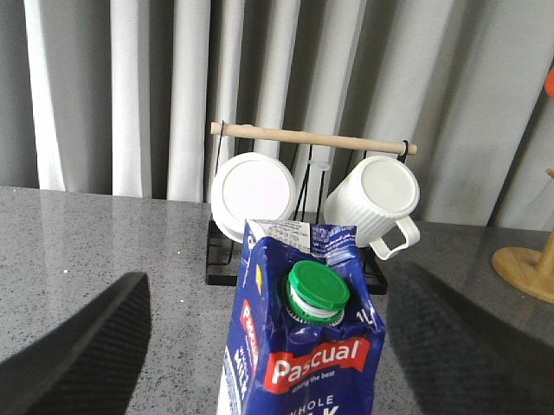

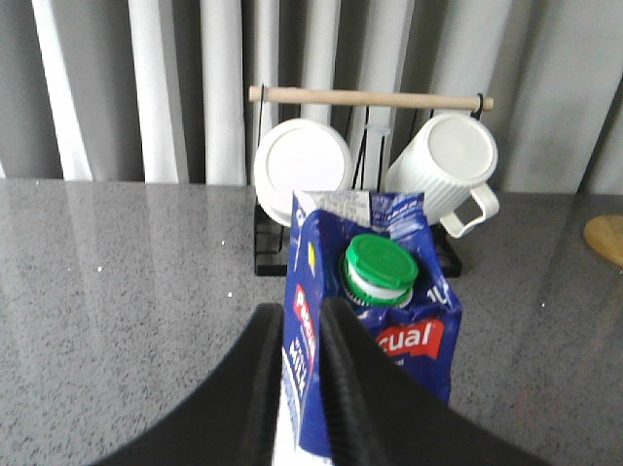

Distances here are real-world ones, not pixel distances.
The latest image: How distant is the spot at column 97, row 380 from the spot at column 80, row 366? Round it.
1 inch

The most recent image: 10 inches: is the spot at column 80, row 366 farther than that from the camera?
yes

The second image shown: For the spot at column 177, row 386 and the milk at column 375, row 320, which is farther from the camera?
the spot at column 177, row 386

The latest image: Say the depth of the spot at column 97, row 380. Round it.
15 inches

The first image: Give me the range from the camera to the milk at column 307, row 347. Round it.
8 inches

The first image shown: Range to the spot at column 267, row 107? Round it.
25 inches

